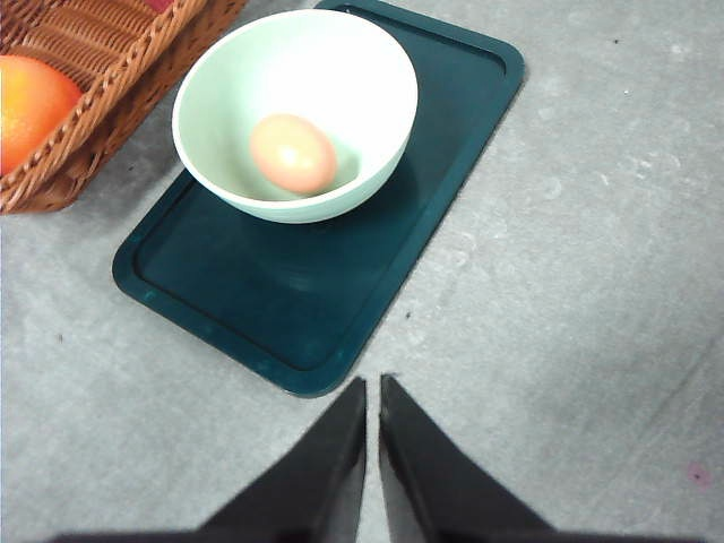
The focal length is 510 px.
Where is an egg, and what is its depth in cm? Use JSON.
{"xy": [292, 152], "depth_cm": 29.0}
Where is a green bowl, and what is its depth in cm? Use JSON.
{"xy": [325, 67], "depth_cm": 32.1}
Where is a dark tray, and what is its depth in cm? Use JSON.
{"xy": [290, 299], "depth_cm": 29.6}
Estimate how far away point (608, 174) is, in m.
0.311
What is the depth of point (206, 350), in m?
0.292
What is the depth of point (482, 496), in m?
0.074
